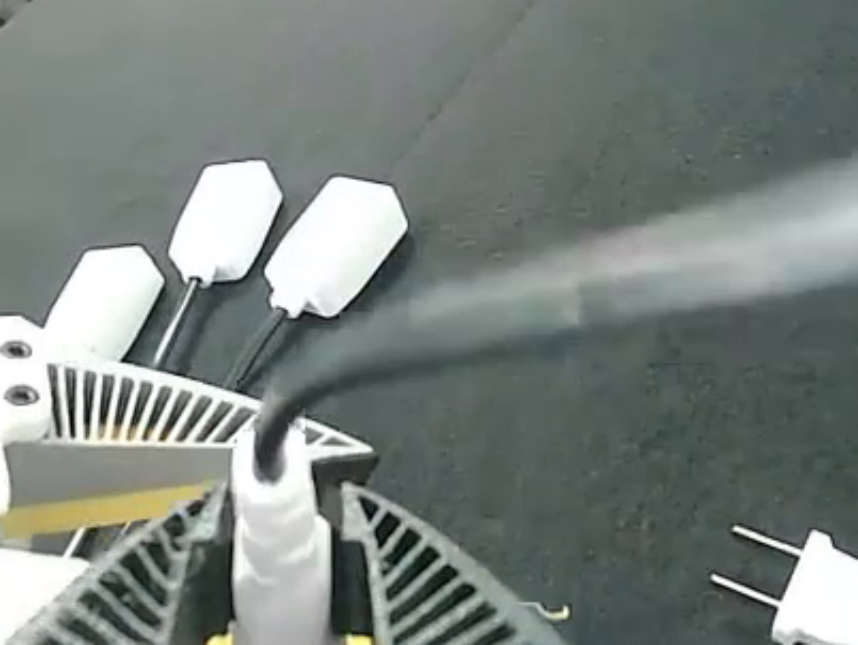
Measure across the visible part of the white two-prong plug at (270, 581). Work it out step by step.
Actual size ≈ 1.2 cm
Endpoints: (232, 583), (332, 580)
Apparent size = √((332 − 232)² + (583 − 580)²) = 100 px
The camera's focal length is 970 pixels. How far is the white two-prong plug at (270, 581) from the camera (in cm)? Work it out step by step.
Depth = focal length × actual size ÷ apparent size = 970 × 1.2 ÷ 100 = 11.6 cm
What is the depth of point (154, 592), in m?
0.104
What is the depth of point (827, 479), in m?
0.220
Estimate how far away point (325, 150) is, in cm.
37.3
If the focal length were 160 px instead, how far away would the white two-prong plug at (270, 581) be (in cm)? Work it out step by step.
Depth = focal length × actual size ÷ apparent size = 160 × 1.2 ÷ 100 = 1.9 cm
